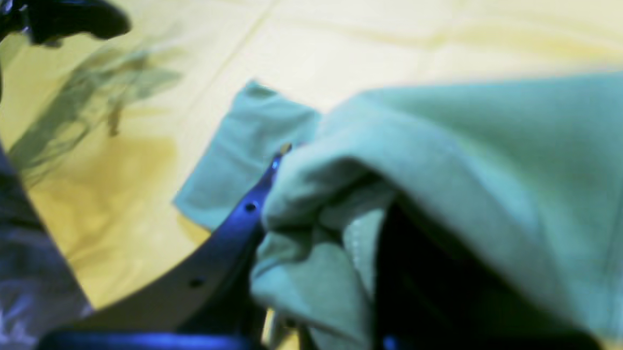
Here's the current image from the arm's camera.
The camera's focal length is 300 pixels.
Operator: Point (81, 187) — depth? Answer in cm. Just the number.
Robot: 36.0
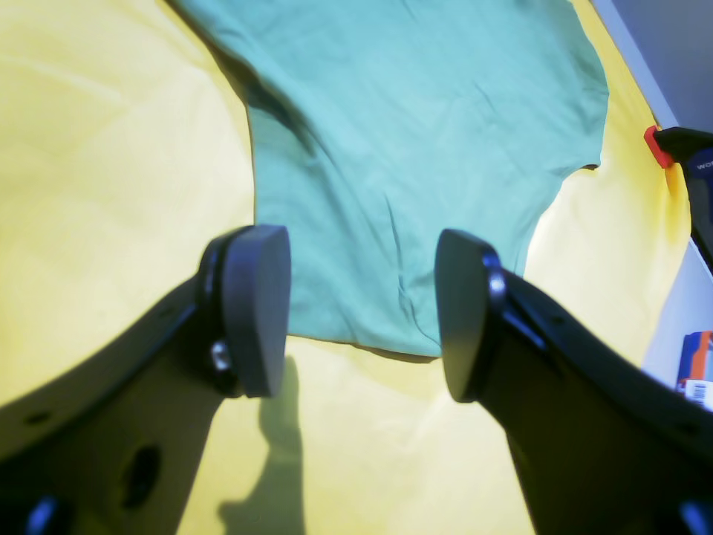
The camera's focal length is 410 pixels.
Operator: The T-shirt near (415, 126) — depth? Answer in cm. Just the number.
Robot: 31.0
